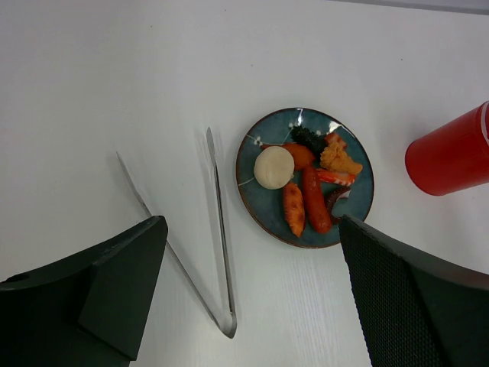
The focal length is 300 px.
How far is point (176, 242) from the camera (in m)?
0.393
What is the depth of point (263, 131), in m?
0.444
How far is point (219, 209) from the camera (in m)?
0.416
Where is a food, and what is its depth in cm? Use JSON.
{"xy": [293, 195], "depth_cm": 41.3}
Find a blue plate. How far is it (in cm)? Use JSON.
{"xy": [262, 202], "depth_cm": 41.7}
